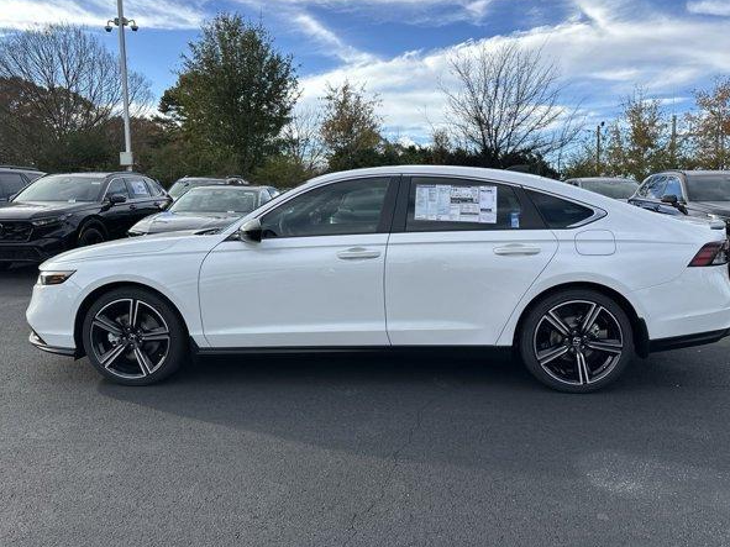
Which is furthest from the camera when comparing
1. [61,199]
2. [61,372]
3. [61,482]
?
[61,199]

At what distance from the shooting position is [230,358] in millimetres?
5210

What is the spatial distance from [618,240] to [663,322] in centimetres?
64

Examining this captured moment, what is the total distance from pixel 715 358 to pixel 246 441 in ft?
12.9

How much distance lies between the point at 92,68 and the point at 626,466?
35.4 m

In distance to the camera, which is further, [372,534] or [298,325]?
[298,325]

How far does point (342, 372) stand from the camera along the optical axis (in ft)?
15.8

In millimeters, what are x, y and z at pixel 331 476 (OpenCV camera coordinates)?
(-174, 1059, 3196)

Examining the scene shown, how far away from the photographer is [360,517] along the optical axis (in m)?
2.81

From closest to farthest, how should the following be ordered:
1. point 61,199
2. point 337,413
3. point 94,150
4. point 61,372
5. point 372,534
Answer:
point 372,534, point 337,413, point 61,372, point 61,199, point 94,150

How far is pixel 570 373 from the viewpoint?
4311 mm

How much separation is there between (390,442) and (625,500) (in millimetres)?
1290

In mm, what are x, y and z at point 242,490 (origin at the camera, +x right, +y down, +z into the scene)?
(-609, 1084, 3056)

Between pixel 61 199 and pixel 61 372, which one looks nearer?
pixel 61 372

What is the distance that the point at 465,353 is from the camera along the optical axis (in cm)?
435

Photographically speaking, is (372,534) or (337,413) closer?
(372,534)

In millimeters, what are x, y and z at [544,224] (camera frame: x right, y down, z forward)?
(1258, -347, 4266)

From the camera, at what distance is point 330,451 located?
348 cm

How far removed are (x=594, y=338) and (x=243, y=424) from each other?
2.45m

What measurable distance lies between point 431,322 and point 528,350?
702 mm

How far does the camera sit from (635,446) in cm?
348

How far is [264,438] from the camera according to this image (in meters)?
3.66

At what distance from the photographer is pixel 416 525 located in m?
2.73
